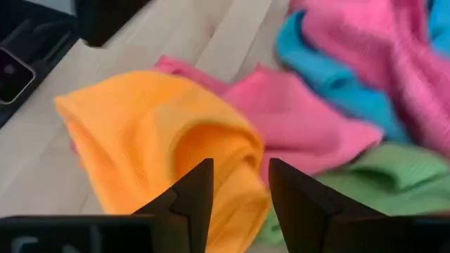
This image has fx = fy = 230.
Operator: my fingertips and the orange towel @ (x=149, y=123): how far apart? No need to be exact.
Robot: 3 inches.
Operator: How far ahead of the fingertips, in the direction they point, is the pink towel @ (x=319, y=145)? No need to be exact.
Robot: 2 inches.
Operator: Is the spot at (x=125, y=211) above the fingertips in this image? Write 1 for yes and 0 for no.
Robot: 0.
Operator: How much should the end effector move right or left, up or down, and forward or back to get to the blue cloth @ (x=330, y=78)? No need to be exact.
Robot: Right by 3 inches, up by 1 inch, forward by 4 inches.
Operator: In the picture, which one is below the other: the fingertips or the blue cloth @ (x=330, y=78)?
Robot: The fingertips appear below the blue cloth @ (x=330, y=78) in the picture.
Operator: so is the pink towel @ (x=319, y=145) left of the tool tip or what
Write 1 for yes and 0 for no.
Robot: 0
